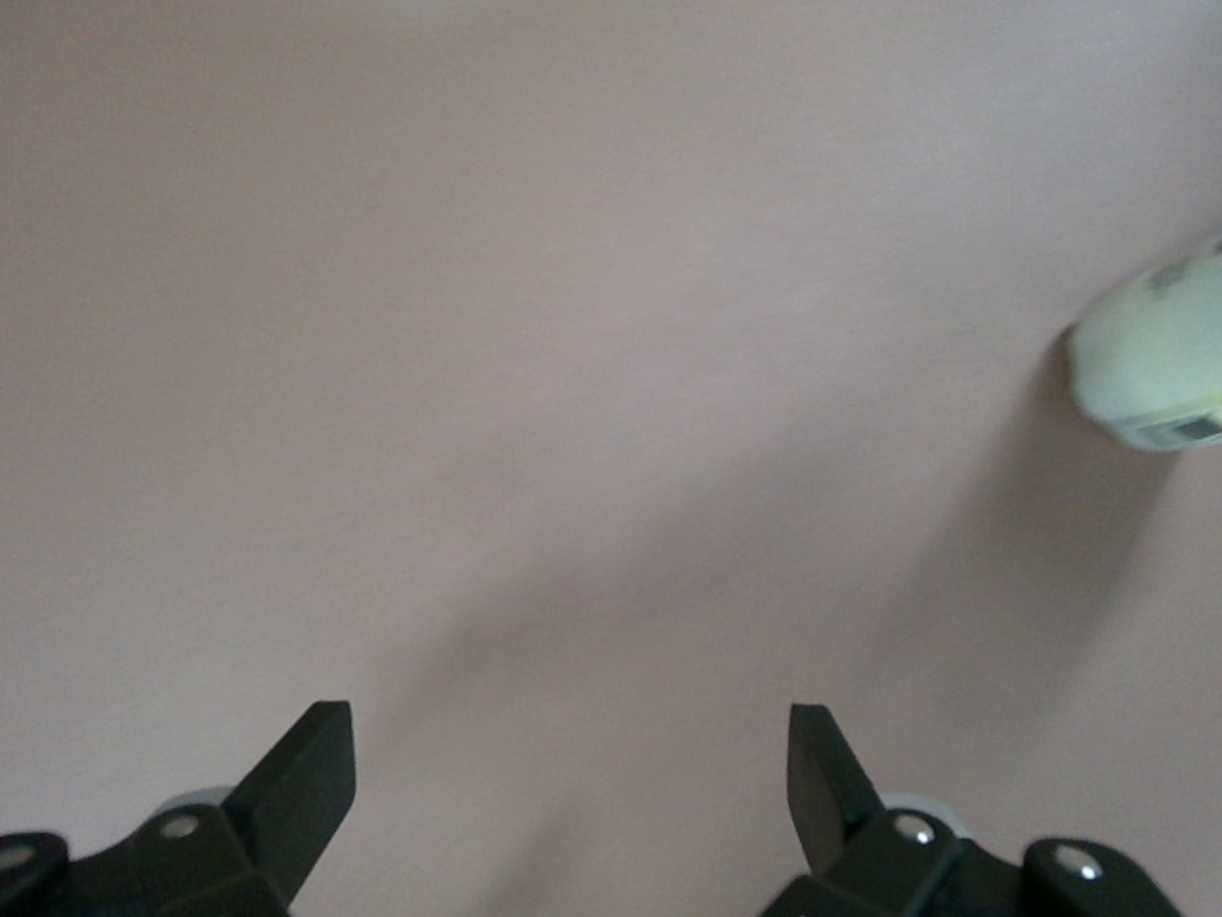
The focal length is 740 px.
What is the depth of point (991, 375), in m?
0.313
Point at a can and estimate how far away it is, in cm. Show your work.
Location: (1152, 354)
Opposite edges: (1144, 272), (1144, 449)
Size in the image = 449 - 272 = 177 px
Actual size ≈ 7.2 cm
Distance from the camera = focal length × actual size / size in the image = 740 × 7.2 / 177 = 30.1 cm
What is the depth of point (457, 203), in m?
0.278
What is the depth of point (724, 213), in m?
0.302
